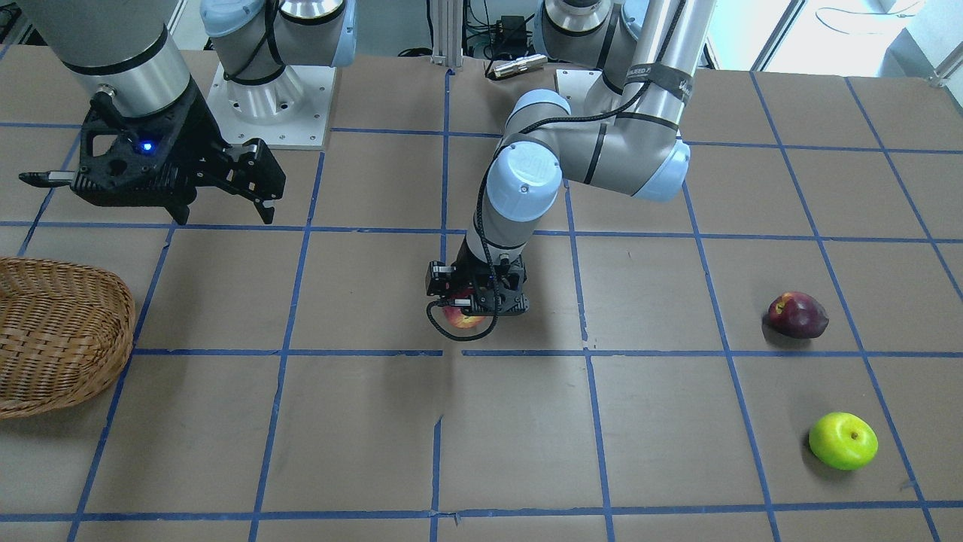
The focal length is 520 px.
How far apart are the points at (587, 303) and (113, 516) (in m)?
0.765
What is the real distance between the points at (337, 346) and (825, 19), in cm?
303.0
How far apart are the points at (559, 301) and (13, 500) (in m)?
0.836
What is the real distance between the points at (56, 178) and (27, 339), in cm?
58.9
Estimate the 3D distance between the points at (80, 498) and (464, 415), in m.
0.539
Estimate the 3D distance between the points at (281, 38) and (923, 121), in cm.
136.8
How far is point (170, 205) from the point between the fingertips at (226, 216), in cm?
5.3
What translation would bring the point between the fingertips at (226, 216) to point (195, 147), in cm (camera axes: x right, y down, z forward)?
3.2, -4.5, -12.0
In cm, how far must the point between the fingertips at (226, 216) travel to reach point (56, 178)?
18.0
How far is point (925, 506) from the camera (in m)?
0.769
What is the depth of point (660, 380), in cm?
84.8
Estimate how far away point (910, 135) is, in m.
1.155
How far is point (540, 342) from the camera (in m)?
0.870
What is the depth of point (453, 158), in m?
1.055
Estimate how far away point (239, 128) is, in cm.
105.7
